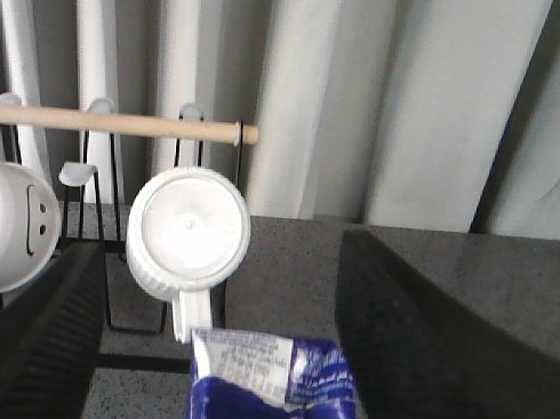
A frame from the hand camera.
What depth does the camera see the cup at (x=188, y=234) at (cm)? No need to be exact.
34 centimeters.
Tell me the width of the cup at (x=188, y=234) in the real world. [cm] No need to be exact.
7 centimeters.
